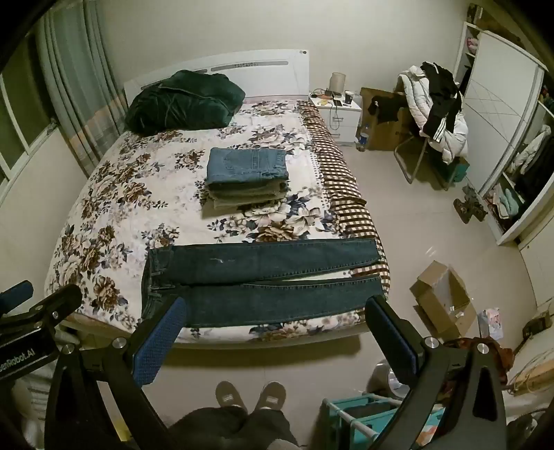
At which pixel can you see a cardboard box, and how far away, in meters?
(441, 299), 0.955 meters

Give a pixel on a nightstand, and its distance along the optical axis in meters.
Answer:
(338, 114), 1.650 meters

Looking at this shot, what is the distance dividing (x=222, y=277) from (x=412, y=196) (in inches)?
69.53

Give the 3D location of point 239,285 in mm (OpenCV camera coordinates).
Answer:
(-128, 177, 733)

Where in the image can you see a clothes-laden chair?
(435, 114)

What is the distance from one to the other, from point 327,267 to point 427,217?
138.5 centimetres

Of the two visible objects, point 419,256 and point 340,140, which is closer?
point 419,256

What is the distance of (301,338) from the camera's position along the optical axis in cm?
69.6

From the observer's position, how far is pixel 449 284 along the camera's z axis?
0.992 m

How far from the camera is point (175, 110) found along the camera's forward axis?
121.0 cm

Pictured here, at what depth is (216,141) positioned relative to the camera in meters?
1.215

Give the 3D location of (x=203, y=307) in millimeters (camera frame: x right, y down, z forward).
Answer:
(-255, 253, 691)

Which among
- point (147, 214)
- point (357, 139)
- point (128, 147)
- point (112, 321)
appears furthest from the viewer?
point (357, 139)

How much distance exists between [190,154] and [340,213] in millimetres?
926

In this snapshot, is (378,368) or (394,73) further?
(394,73)

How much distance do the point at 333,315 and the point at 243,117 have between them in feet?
4.767

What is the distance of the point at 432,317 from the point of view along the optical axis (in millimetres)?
969

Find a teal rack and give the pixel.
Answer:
[360, 419]

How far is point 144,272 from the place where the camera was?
0.736 metres

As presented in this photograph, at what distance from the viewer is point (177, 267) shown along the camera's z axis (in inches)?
29.26

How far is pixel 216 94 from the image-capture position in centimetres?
129.0
